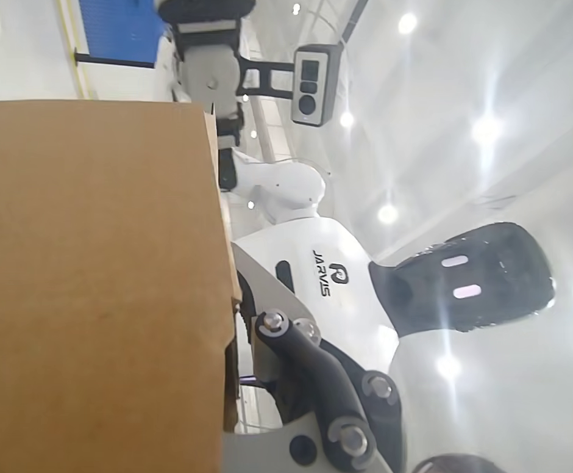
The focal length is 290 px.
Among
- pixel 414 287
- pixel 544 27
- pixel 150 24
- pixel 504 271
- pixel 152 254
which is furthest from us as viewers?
pixel 544 27

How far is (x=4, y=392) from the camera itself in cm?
3.8

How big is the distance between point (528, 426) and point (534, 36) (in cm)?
455.2

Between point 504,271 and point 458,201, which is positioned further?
point 458,201

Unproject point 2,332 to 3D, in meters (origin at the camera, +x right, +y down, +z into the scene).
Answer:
(-0.051, 0.017, 0.044)

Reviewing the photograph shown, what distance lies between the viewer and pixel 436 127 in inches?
174.73

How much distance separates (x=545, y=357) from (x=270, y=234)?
177.90 inches

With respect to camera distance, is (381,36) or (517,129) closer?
(517,129)

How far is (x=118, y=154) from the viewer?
0.261 ft

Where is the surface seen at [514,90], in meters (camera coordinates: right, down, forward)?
(2.709, -1.735, 3.706)

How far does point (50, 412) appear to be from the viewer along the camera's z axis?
0.038m

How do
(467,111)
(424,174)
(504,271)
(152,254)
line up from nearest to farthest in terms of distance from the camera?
(152,254)
(504,271)
(467,111)
(424,174)

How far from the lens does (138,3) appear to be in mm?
2310

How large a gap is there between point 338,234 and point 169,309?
1.522ft

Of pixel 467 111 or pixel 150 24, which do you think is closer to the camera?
pixel 150 24

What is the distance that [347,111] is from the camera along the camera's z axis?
544.9cm

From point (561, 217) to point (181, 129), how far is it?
4.834 m

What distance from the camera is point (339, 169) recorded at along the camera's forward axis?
5.791 metres

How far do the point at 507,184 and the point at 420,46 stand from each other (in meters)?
2.245

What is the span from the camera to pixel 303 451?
5.8 centimetres

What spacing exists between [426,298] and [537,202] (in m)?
4.360

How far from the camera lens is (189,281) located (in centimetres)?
5.9

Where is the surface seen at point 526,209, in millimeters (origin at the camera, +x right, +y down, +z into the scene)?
(2968, -333, 3920)
